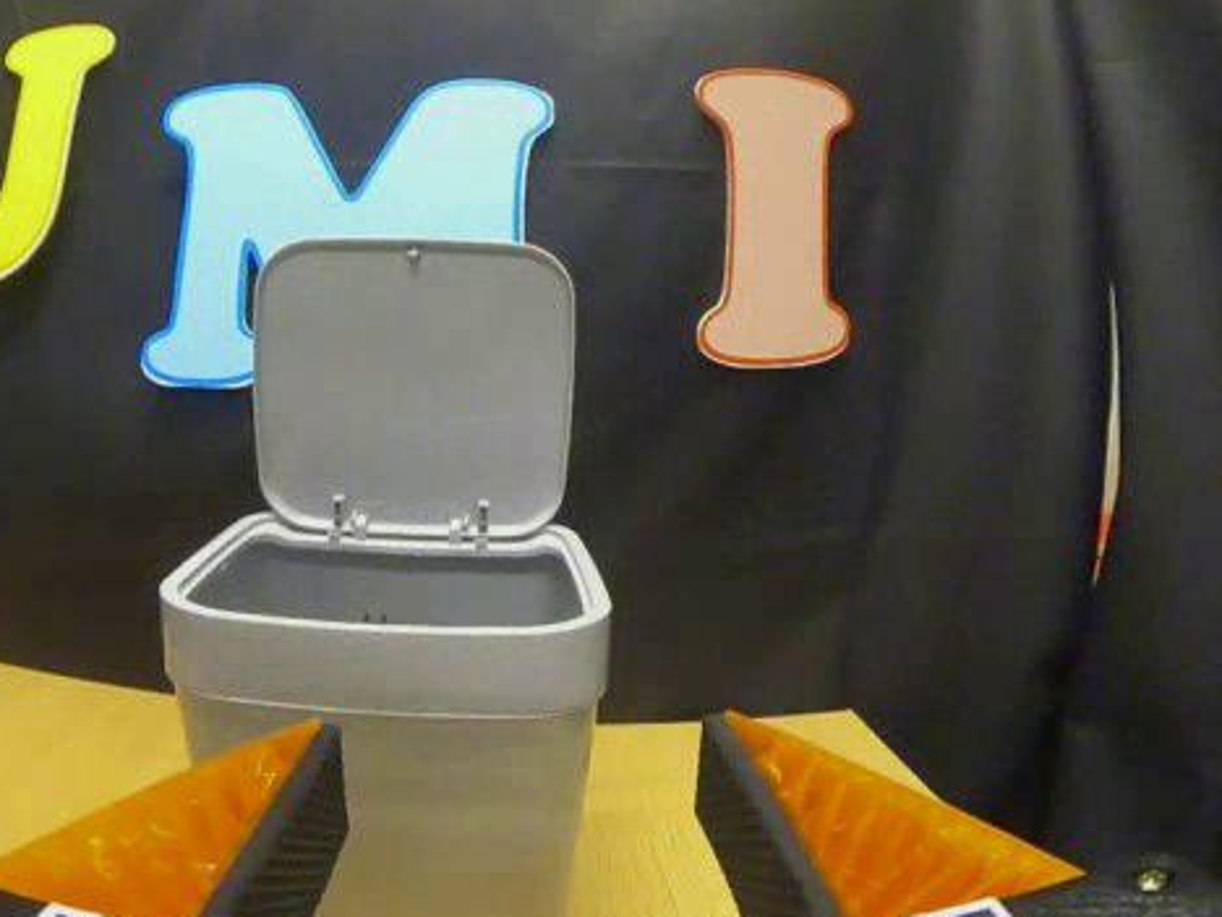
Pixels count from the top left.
Q1. Width of the bin lid please. Measure in mm. Roughly is fine. Number only.
A1. 189

Q2. How far is the bin lid located at 413,327 to the pale grey plastic desktop bin located at 390,607 in mm? Roughly is fine. Number only.
A2. 196

